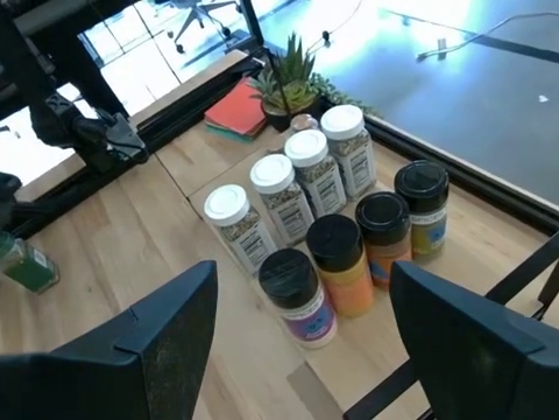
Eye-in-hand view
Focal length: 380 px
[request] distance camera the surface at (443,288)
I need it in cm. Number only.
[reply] 8.6
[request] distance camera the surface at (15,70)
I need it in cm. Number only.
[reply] 56.0
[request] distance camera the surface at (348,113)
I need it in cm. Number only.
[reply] 40.8
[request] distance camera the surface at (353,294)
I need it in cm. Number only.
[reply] 33.9
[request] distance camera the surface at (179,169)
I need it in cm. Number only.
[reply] 69.1
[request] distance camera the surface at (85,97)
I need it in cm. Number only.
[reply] 91.5
